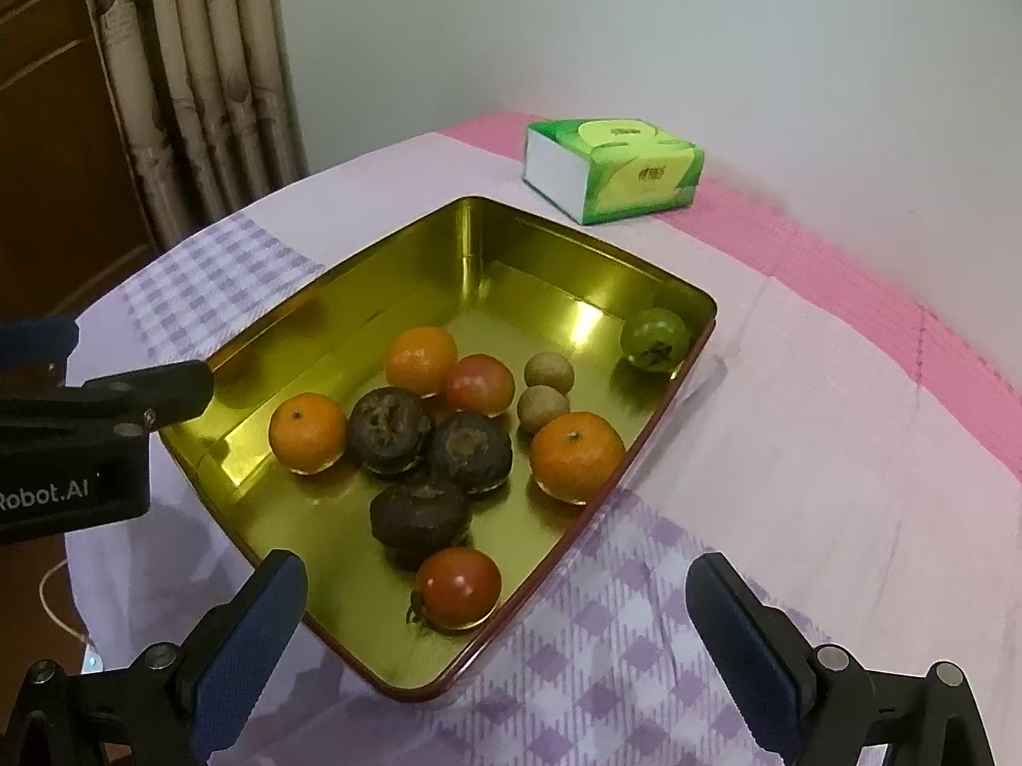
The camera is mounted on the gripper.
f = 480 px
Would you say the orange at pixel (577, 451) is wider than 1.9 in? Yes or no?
no
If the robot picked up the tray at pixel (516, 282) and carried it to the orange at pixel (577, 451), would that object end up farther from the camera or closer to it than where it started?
closer
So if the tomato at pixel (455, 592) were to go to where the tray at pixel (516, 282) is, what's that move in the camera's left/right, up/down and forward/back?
right: 1.1 in, then up: 5.8 in, then forward: 5.5 in
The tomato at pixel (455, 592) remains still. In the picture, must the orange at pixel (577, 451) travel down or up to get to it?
down
